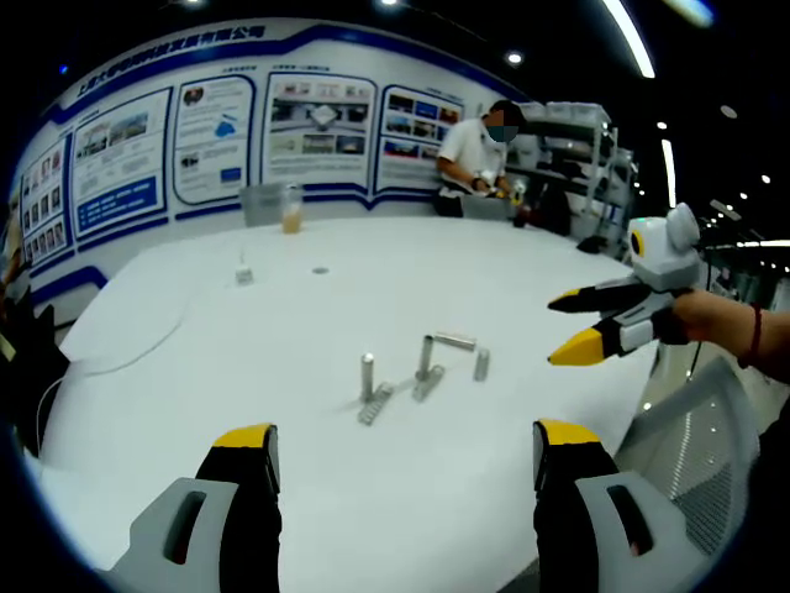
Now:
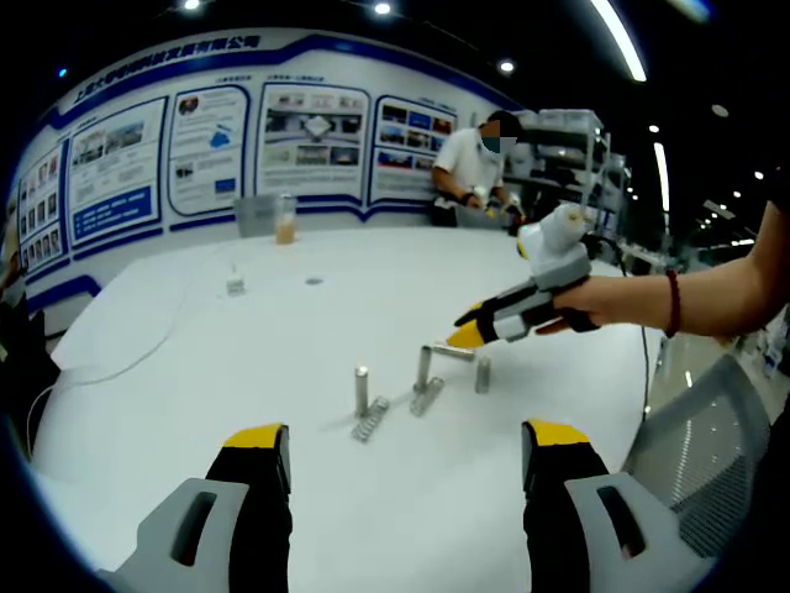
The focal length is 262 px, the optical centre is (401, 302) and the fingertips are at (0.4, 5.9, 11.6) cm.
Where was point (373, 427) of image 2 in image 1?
[377, 412]
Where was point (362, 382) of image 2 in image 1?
[368, 368]
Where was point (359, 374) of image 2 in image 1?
[365, 361]
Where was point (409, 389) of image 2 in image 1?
[411, 376]
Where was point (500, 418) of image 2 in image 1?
[498, 406]
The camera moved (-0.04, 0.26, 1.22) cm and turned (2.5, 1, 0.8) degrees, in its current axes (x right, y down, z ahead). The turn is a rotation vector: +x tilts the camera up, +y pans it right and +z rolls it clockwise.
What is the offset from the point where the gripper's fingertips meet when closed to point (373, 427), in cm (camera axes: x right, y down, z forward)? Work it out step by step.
Match in image 1: (377, 412)
Lens distortion: small
Without the rotation = (377, 412) rotated by (-2.5, -1, -0.8) degrees = (374, 426)
Shift in x = 374 - 373 = 1 px, too small to triangulate
Depth by eye ≈ 23.1 cm
Right of the camera ≈ -2.7 cm
Down from the camera ≈ 12.1 cm
From the fingertips = (right, down, depth) - fingertips = (-2.7, 12.1, 23.1) - (0.4, 5.9, 11.6) = (-3.1, 6.2, 11.5) cm
If I closed now, would that point be between the fingertips? no
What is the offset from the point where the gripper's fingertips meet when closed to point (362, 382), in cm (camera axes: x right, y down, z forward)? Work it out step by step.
Match in image 1: (368, 368)
Lens distortion: small
Without the rotation = (368, 368) rotated by (-2.5, -1, -0.8) degrees = (364, 381)
Shift in x = 364 - 362 = 2 px, too small to triangulate
Depth by eye ≈ 22.2 cm
Right of the camera ≈ -3.4 cm
Down from the camera ≈ 7.0 cm
From the fingertips = (right, down, depth) - fingertips = (-3.4, 7.0, 22.2) - (0.4, 5.9, 11.6) = (-3.8, 1.1, 10.6) cm
If I closed now, would that point be between the fingertips? no
